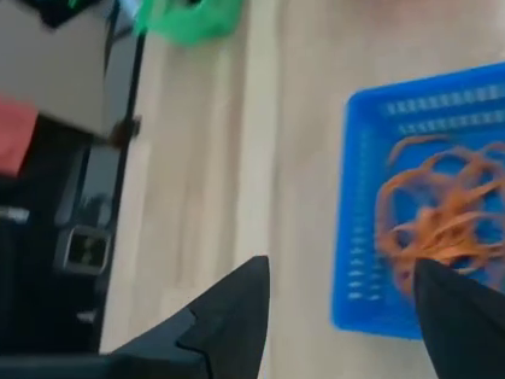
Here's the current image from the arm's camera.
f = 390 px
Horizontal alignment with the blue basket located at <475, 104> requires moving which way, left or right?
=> Right
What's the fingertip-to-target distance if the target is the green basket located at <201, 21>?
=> 39.5 cm
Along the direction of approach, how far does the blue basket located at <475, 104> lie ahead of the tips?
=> 15.4 cm
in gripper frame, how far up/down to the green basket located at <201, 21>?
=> Up by 9.9 cm
